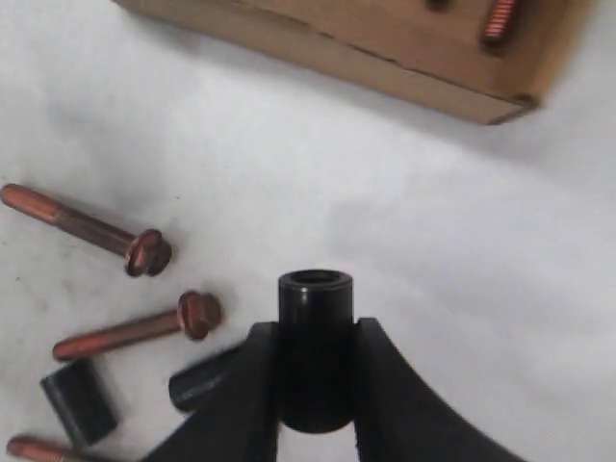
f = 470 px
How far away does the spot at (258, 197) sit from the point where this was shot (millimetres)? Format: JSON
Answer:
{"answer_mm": 166}
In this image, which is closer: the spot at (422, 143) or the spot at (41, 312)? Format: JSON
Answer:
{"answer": "spot at (422, 143)"}
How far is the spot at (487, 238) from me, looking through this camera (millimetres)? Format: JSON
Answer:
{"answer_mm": 161}
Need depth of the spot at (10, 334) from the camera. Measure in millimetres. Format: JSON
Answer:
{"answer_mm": 186}
